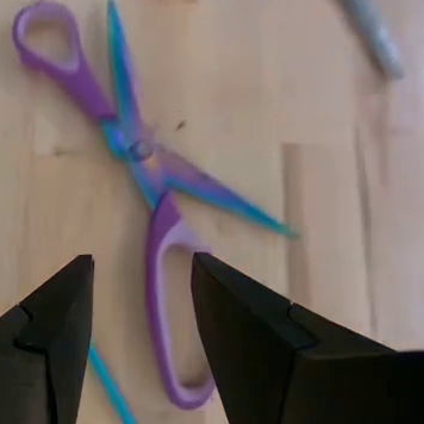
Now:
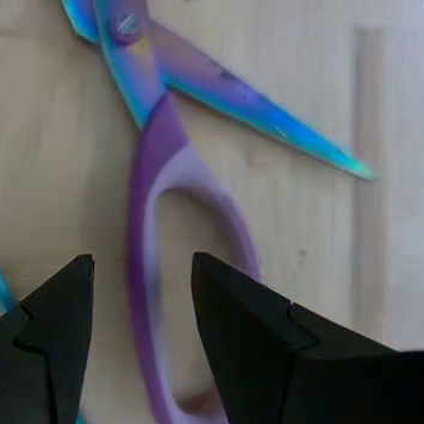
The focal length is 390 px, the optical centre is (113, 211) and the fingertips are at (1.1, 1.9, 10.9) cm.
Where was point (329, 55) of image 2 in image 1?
[267, 162]
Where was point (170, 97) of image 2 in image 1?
[170, 190]
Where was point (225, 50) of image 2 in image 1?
[203, 161]
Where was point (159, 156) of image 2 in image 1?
[164, 226]
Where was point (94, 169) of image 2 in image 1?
[124, 237]
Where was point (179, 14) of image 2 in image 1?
[174, 141]
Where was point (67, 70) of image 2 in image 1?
[107, 177]
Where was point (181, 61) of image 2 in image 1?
[176, 168]
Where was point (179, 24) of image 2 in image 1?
[174, 146]
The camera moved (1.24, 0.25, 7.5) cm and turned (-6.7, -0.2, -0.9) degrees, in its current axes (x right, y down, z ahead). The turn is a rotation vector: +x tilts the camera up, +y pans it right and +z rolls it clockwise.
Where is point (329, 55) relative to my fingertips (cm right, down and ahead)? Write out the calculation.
Match in image 1: (267, 162)
Lens distortion: small
Without the rotation = (267, 162) rotated by (6.7, 0.2, 0.9) degrees = (273, 117)
Shift in y = 117 - 55 = 62 px
Pixels from centre = 117 - 211 = -94 px
Depth = (focal length * move down - pixels from centre * move ahead) / shift = (390 * 0.25 - (-94) * 7.5) / 62 = (97.5 - (-705)) / 62 = 802.5 / 62 = 12.9 cm
Right of the camera = (x - centre x) * depth / focal length = (329 - 113) * 12.9 / 390 = 7.1 cm
Down from the camera = (y - centre y) * depth / focal length = (55 - 211) * 12.9 / 390 = -5.2 cm
Offset = (right, down, depth) - fingertips = (7.1, -5.2, 12.9) - (1.1, 1.9, 10.9) = (6.0, -7.1, 2.0) cm
Between the fingers? no
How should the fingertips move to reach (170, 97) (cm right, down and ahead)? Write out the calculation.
Match in image 1: (170, 190)
Lens distortion: small
Without the rotation = (170, 190) rotated by (6.7, 0.2, 0.9) degrees = (173, 145)
Shift in y = 145 - 97 = 48 px
Pixels from centre = 145 - 211 = -66 px
Depth = (focal length * move down - pixels from centre * move ahead) / shift = (390 * 0.25 - (-66) * 7.5) / 48 = (97.5 - (-495)) / 48 = 592.5 / 48 = 12.3 cm
Right of the camera = (x - centre x) * depth / focal length = (170 - 113) * 12.3 / 390 = 1.8 cm
Down from the camera = (y - centre y) * depth / focal length = (97 - 211) * 12.3 / 390 = -3.6 cm
Offset = (right, down, depth) - fingertips = (1.8, -3.6, 12.3) - (1.1, 1.9, 10.9) = (0.7, -5.5, 1.4) cm
Between the fingers? no
